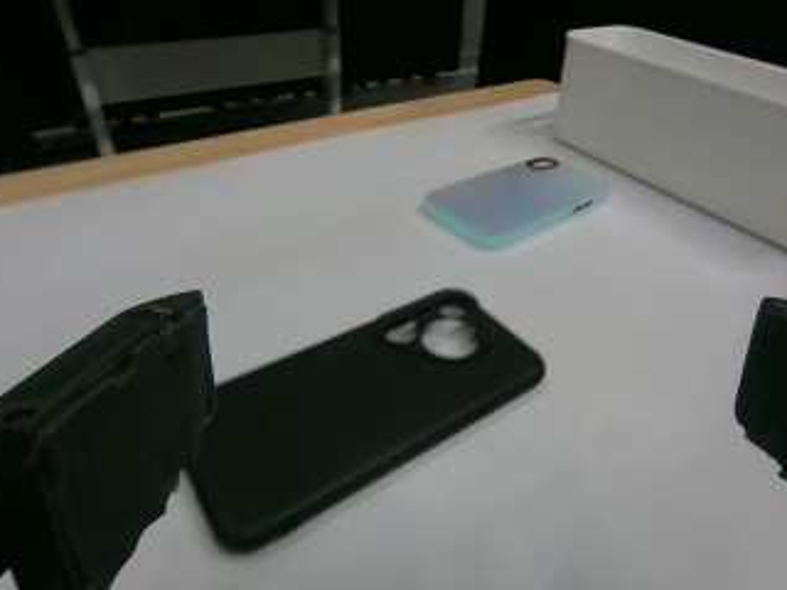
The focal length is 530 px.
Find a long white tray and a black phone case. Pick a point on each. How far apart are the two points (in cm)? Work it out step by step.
Long white tray: at (753, 116), depth ≈ 36.2 cm
Black phone case: at (352, 406), depth ≈ 22.9 cm
Gap across the image ≈ 30.8 cm
Depth gap = 36.2 - 22.9 = 13.3 cm
Distance = sqrt(gap across the image^2 + depth gap^2) = sqrt(30.8^2 + 13.3^2) = 33.5 cm
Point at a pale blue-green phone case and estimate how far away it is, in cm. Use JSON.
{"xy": [515, 205], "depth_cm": 38.4}
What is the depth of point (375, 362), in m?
0.250
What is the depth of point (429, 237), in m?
0.361
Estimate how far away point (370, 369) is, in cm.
24.6
